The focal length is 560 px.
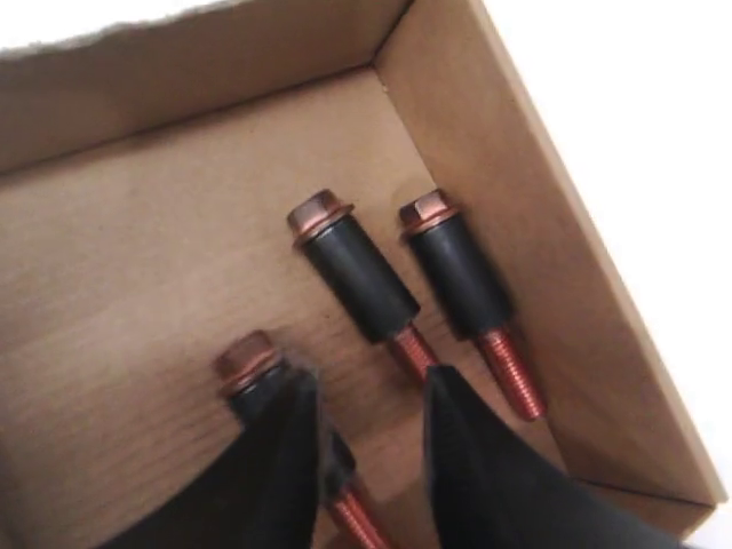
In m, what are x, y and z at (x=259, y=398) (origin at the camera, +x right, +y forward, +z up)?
(-0.027, 0.141, -0.037)

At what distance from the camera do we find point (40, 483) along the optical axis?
0.441 feet

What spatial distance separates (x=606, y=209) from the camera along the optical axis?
20.7 cm

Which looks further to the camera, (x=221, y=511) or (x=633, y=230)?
(x=633, y=230)

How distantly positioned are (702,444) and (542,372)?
46mm

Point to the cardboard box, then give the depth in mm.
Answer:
(548, 229), 145 mm

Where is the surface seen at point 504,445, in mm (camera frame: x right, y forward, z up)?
(20, 84, -29)

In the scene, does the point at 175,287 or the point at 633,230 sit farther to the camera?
the point at 633,230

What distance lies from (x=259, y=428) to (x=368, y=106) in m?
0.120

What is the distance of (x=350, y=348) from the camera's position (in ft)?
0.541

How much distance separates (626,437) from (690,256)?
95 millimetres

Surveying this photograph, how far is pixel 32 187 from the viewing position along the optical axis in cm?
14.7

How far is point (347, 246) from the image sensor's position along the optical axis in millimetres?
154

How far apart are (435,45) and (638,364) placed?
0.097 m

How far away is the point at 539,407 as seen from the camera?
17.0 cm

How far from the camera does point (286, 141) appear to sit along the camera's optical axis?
6.73 inches

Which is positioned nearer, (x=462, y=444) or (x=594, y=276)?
(x=462, y=444)

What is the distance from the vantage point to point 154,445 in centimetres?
14.4
